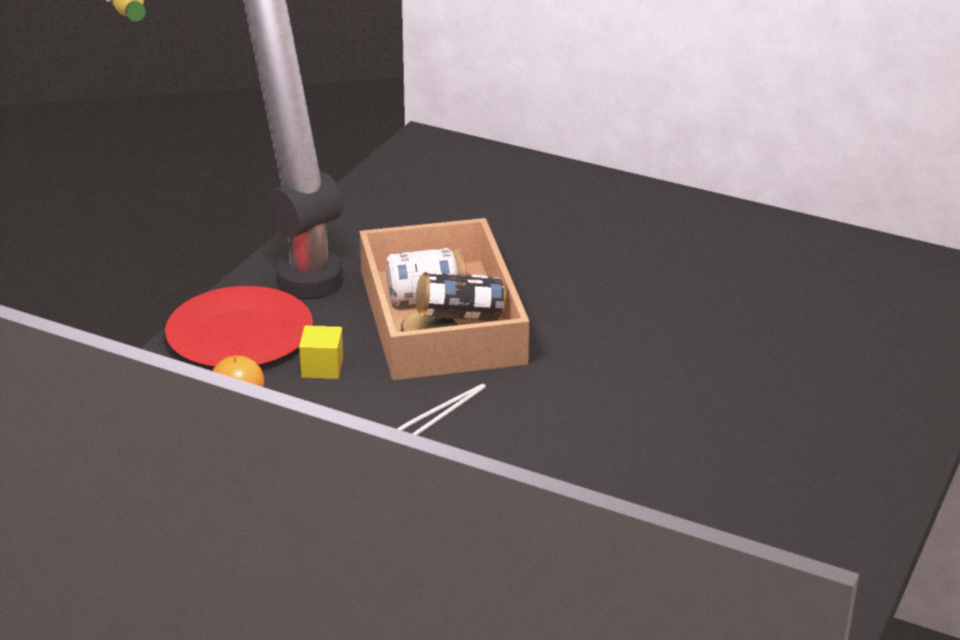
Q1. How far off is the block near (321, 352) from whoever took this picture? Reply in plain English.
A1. 2.4 m or so.

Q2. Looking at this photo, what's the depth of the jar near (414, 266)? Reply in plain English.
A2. Somewhere near 2.5 m.

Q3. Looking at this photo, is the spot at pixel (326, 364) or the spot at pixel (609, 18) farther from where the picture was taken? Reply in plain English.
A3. The spot at pixel (609, 18) is farther.

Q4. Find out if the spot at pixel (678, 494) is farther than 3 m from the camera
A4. No.

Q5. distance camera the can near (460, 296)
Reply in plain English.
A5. I'd say 2.5 m.

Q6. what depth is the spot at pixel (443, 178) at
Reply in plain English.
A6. About 2.9 m.

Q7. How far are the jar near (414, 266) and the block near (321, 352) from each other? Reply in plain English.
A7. Approximately 0.2 m.

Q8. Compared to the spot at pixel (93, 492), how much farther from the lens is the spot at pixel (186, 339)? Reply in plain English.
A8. 0.4 m more distance.

